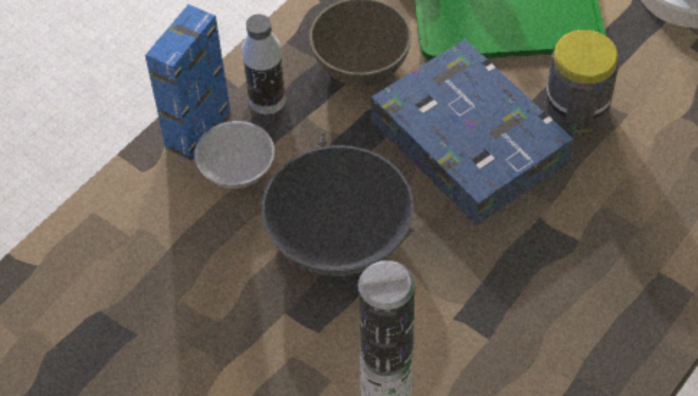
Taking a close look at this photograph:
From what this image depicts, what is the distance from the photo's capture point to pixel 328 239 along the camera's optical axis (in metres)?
1.656

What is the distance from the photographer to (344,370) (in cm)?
156.1

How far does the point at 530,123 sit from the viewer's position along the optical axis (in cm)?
169.3

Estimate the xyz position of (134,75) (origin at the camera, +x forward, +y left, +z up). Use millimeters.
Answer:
(2937, 444, 254)

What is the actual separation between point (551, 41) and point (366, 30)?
0.798 feet

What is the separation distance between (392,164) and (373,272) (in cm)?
34.8

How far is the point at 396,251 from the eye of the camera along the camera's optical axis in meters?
1.650

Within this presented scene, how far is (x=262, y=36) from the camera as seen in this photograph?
1.665 metres

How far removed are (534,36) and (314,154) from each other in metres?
0.366

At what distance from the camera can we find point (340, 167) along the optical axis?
168.0cm

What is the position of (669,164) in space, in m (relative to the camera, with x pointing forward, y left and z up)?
(1.712, -0.396, 0.041)

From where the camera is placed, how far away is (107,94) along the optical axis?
291.0 cm

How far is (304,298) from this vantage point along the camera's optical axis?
5.302 ft
